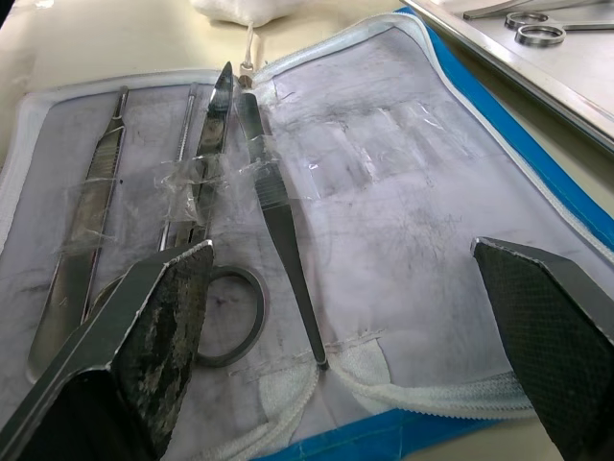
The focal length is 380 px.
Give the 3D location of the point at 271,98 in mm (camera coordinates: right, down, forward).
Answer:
(-15, -51, 148)

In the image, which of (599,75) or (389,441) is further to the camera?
(599,75)

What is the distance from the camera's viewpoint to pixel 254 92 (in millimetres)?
152

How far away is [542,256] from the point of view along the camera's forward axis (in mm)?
77

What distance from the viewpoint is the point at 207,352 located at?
89mm

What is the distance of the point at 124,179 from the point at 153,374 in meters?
0.080

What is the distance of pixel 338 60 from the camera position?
0.523 feet

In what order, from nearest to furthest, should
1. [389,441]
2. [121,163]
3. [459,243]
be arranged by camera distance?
[389,441] < [459,243] < [121,163]

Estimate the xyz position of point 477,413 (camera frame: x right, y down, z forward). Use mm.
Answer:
(34, 37, 75)

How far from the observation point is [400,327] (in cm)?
8.9

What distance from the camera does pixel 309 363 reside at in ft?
0.282

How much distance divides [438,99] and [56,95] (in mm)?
153

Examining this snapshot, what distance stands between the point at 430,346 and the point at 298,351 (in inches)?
1.18

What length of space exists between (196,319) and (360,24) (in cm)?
14.4

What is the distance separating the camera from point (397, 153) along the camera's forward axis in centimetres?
12.2

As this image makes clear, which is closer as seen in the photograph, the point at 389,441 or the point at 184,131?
the point at 389,441

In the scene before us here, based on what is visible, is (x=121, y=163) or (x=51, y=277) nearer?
(x=51, y=277)

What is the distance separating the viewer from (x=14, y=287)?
0.328 ft

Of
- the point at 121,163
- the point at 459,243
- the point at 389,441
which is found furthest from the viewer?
the point at 121,163

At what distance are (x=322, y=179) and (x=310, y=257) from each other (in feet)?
0.095

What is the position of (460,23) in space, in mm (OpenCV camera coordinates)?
(67, -90, 166)

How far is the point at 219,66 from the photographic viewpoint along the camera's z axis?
0.178m

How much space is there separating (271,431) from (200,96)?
0.124 metres
